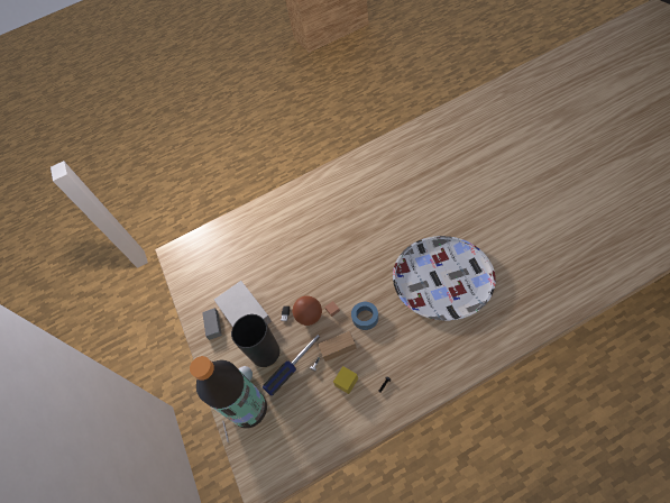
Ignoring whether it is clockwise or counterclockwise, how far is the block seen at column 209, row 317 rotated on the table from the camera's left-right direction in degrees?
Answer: 73
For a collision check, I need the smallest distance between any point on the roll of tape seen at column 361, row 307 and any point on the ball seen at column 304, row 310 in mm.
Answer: 55
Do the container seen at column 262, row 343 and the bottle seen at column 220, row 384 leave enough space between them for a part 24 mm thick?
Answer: yes
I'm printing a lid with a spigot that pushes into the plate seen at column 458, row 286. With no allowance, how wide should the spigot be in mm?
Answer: 181
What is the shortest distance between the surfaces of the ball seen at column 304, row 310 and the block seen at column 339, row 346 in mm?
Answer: 43
